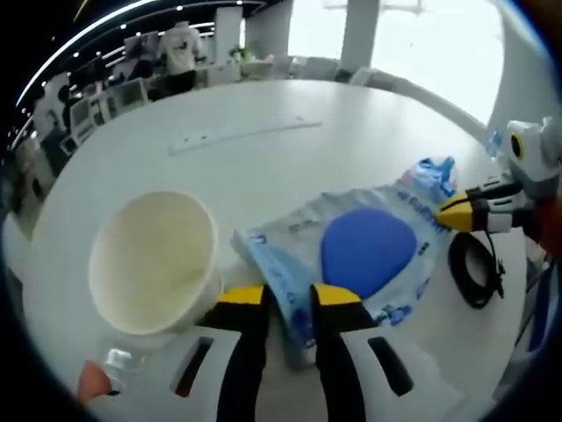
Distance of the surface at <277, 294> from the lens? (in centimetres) 10.4cm or so.
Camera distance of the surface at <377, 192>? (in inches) Maybe 8.0in.
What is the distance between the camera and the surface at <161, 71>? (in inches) Somewhere near 55.9in.
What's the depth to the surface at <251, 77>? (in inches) Depth: 96.1in.
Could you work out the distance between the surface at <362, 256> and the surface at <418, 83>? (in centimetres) The distance is about 254.1cm.
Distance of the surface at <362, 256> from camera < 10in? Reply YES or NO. YES
